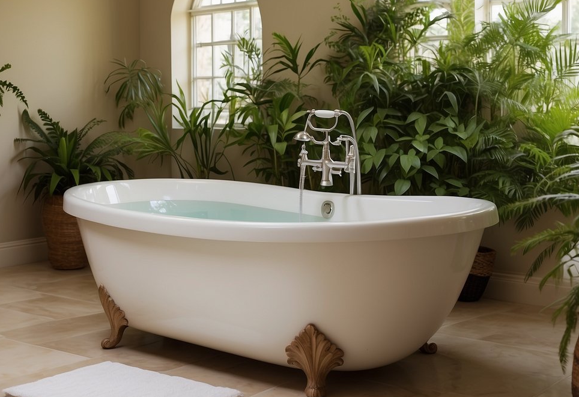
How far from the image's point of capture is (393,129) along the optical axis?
14.0ft

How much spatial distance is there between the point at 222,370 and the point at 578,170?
1603mm

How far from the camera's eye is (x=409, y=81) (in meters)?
4.22

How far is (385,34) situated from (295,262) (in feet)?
7.07

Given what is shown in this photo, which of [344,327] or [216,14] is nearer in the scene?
[344,327]

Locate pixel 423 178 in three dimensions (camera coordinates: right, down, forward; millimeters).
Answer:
(746, -114, 4156)

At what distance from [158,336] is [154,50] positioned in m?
2.93

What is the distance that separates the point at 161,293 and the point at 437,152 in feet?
5.56

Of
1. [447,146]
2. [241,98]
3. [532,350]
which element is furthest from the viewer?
[241,98]

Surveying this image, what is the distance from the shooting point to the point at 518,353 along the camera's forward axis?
327 centimetres

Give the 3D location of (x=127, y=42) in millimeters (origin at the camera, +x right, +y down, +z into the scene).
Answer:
(-1271, -1222, 5888)

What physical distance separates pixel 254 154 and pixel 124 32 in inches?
62.5

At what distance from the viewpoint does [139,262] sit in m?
3.12

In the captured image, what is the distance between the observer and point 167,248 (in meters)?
2.97

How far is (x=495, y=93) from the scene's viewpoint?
3.97 metres

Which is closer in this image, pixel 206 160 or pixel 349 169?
pixel 349 169

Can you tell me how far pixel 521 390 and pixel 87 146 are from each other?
11.8 feet

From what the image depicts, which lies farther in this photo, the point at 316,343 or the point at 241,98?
the point at 241,98

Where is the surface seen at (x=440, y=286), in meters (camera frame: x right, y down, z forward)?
(0.55, 0.32, 2.73)

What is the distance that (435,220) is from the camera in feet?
8.49

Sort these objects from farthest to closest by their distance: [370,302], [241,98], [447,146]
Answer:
[241,98] → [447,146] → [370,302]

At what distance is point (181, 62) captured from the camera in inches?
230

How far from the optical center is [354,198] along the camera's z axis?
349 cm
